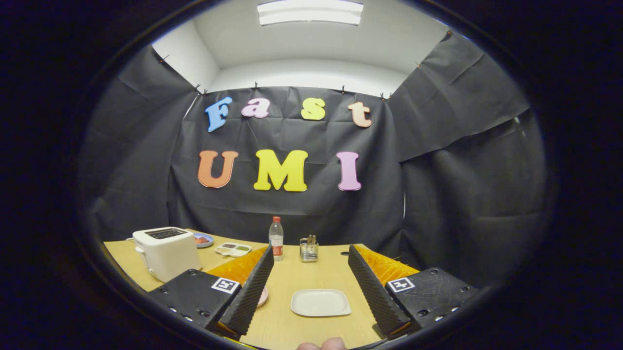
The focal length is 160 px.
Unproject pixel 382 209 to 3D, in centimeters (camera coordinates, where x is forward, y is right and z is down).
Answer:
(104.2, 47.8, 26.7)

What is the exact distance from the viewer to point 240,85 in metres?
1.146

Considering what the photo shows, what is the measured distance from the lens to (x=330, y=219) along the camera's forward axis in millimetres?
1029

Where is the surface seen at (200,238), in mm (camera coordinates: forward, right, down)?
(608, -631, 387)

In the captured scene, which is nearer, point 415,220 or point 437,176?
point 437,176

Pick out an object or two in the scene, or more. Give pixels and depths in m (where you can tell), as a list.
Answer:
- divided tray (233, 249): 0.599 m
- white toaster (167, 252)
- pale square tray (320, 302)
- water bottle (276, 237)
- small wire holder (308, 249)
- small blue dish (203, 239): 0.612 m

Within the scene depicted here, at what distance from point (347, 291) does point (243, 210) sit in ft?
2.792

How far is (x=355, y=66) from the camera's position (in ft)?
4.527

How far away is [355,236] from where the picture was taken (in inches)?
40.17

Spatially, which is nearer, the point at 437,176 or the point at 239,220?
the point at 437,176

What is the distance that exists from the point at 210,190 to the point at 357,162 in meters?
1.084

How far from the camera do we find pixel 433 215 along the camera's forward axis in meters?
0.724

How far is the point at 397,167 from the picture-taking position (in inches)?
43.07

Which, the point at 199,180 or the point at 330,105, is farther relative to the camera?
the point at 330,105

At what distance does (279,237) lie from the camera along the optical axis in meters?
0.607

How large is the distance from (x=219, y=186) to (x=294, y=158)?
59.1cm

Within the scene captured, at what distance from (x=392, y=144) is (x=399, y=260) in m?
1.073

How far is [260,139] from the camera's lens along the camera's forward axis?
1.066m
